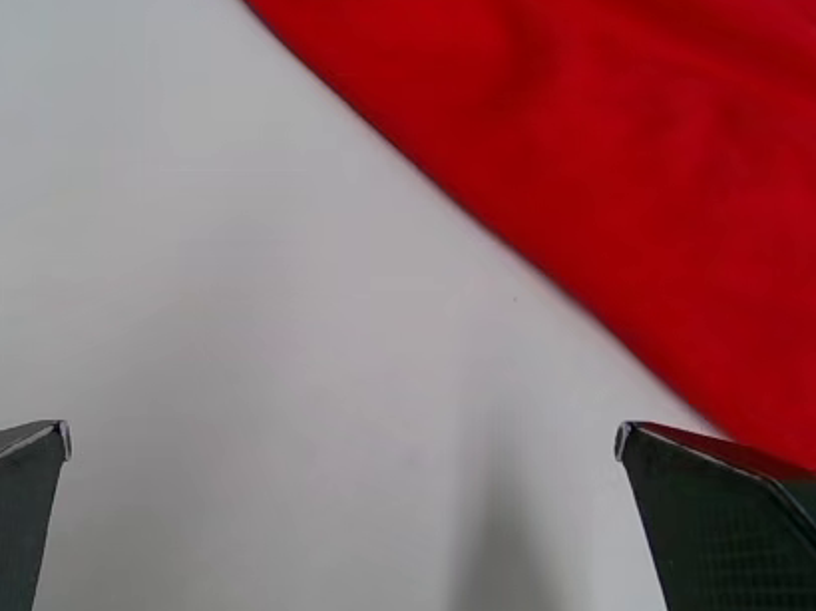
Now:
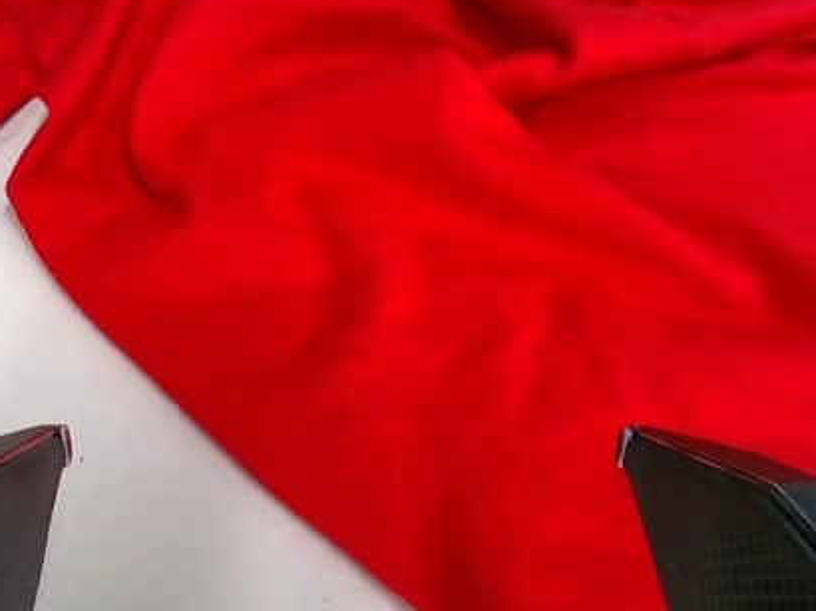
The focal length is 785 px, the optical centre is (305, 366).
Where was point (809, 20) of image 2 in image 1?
out of view
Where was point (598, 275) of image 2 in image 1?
[766, 88]
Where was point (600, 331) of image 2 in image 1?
[767, 133]
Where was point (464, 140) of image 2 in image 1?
out of view
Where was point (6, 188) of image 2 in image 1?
out of view
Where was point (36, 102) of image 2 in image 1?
out of view
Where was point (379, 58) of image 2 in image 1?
out of view
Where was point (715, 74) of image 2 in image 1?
out of view
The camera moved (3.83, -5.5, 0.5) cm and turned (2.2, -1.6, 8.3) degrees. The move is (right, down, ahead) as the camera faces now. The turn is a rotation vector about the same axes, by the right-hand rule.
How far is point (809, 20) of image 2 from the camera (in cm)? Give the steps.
Same point in image 1: out of view, so can't triangulate
Estimated depth ~ 23.5 cm
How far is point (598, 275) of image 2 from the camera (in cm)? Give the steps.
Same point in image 1: (766, 88)
Lens distortion: small
With the camera's turn undone = (766, 88) rotated by (-2.2, 1.6, -8.3) degrees = (746, 52)
Parallax in y = 52 - 275 = -223 px
Pixels from centre = 52 - 366 = -314 px
Depth = (focal length * move down - pixels from centre * move ahead) / parallax = (785 * (-5.5) - (-314) * 0.5) / (-223) = (-4317.5 - (-157)) / (-223) = -4160.5 / (-223) = 18.7 cm
